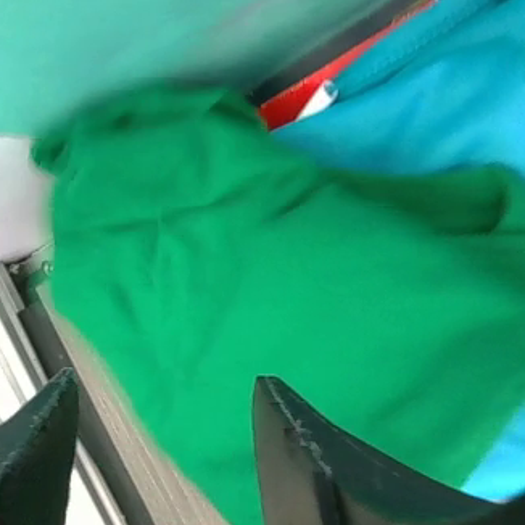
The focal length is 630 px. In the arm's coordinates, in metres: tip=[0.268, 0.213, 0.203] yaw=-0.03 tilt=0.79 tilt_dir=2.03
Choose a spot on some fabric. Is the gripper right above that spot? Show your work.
Fabric: at (482, 79)
Where the gripper would land: (283, 315)
Gap right in the image ~ 0.061 m
Gap up in the image ~ 0.083 m
Image right, in the arm's axes = (cos(yaw), sin(yaw)) = (cos(-0.03), sin(-0.03)) = (1.000, -0.030)
Image up, in the arm's axes = (-sin(yaw), cos(yaw)) = (0.030, 1.000)
Move = gap right * image right + gap up * image up = 0.061 * (1.000, -0.030) + 0.083 * (0.030, 1.000) = (0.063, 0.081) m
Target = tip + move = (0.268, 0.213) + (0.063, 0.081) = (0.331, 0.294) m
Length of the move = sqrt(0.063**2 + 0.081**2) = 0.103 m
Lined up (within 0.02 m)? 0.103 >= 0.02, so no
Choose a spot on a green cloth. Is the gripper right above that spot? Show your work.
Green cloth: at (221, 261)
Where the gripper would land: (283, 315)
Gap right in the image ~ -0.029 m
Gap up in the image ~ 0.017 m
Image right, in the arm's axes = (cos(yaw), sin(yaw)) = (cos(-0.03), sin(-0.03)) = (1.000, -0.030)
Image up, in the arm's axes = (-sin(yaw), cos(yaw)) = (0.030, 1.000)
Move = gap right * image right + gap up * image up = -0.029 * (1.000, -0.030) + 0.017 * (0.030, 1.000) = (-0.028, 0.018) m
Target = tip + move = (0.268, 0.213) + (-0.028, 0.018) = (0.240, 0.231) m
Length of the move = sqrt((-0.028)**2 + 0.018**2) = 0.033 m
Lined up (within 0.02 m)? 0.033 >= 0.02, so no
